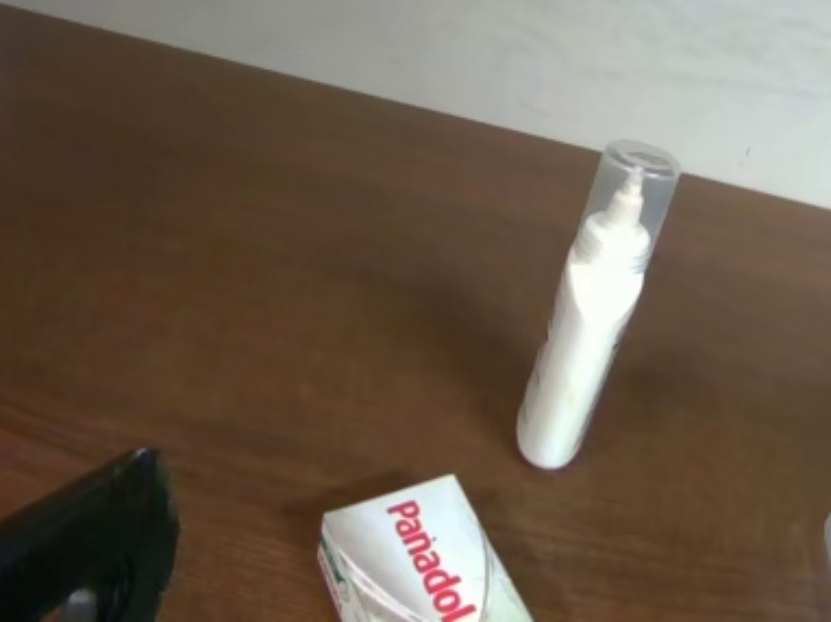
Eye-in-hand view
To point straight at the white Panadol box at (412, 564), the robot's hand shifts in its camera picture down.
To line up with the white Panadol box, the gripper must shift left.
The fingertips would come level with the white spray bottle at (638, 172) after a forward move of 169 millimeters.
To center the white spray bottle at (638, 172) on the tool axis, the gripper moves 42 millimeters right and 21 millimeters down.
